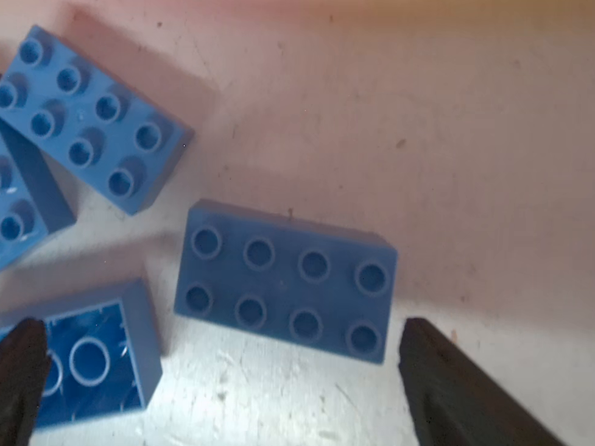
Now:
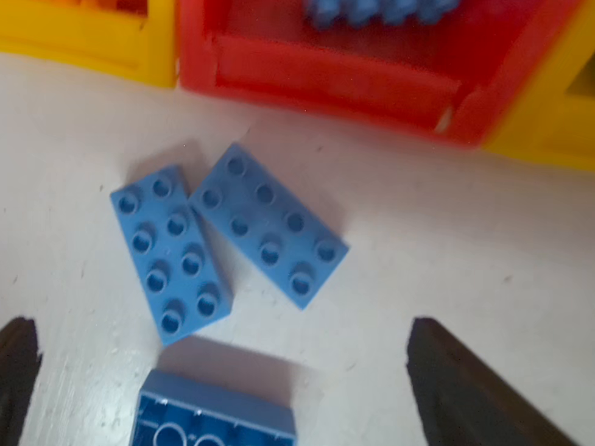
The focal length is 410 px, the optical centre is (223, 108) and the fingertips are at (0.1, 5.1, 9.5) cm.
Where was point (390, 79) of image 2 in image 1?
out of view
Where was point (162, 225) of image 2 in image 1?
out of view
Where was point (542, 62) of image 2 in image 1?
out of view
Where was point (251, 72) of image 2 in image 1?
out of view
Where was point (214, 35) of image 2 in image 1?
out of view
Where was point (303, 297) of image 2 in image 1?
[124, 197]
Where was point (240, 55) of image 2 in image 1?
out of view
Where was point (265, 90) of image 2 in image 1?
out of view
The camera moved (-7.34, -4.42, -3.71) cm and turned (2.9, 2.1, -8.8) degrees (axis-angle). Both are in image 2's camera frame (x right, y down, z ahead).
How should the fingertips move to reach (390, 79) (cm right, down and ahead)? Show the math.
In image 1: out of view, so can't triangulate
Depth: about 15.4 cm
Right of the camera = (x - centre x) * depth / focal length = (390 - 223) * 15.4 / 410 = 6.3 cm
Down from the camera = (y - centre y) * depth / focal length = (79 - 108) * 15.4 / 410 = -1.1 cm
From the fingertips = (right, down, depth) - fingertips = (6.3, -1.1, 15.4) - (0.1, 5.1, 9.5) = (6.2, -6.2, 5.9) cm
Between the fingers? no
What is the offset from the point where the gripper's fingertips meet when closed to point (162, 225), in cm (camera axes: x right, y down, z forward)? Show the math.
In image 1: out of view, so can't triangulate
Depth: about 17.8 cm
Right of the camera: about -2.7 cm
Down from the camera: about 4.7 cm
From the fingertips = (right, down, depth) - fingertips = (-2.7, 4.7, 17.8) - (0.1, 5.1, 9.5) = (-2.8, -0.4, 8.3) cm
Between the fingers? no
